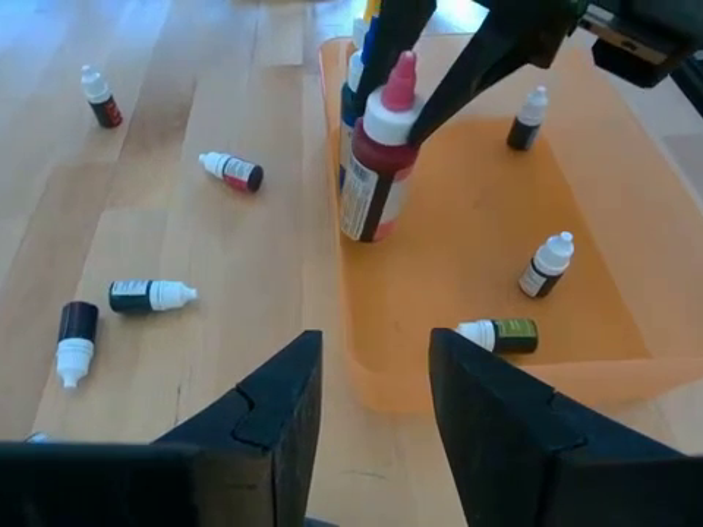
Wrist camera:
How far does the camera sit from the point at <662, 278>? Roughly is fine. Tell me briefly. Maybe 28cm.
Measure how much further back the orange tray at pixel <609, 249> is relative to the red nozzle at pixel <400, 84>. Roughly is fine. Answer in a sentence. It's 10cm farther away.
how far behind the point at <418, 450>, depth-wise, is the point at <302, 185>? Roughly is fine. Tell me briefly. Around 11cm, I think.
